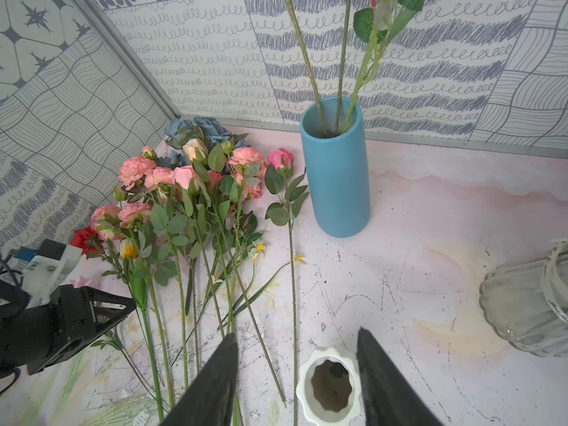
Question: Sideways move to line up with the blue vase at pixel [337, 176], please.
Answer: 5.0 cm right

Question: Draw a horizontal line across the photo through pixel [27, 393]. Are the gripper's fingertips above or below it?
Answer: above

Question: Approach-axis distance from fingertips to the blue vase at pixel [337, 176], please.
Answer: 21.7 cm

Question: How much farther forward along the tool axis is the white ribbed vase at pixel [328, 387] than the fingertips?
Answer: 5.2 cm

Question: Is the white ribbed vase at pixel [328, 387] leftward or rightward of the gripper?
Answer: right

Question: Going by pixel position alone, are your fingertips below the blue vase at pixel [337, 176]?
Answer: yes

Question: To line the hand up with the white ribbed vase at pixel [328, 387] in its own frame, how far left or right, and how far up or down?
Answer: 2.8 cm right and 12.4 cm down

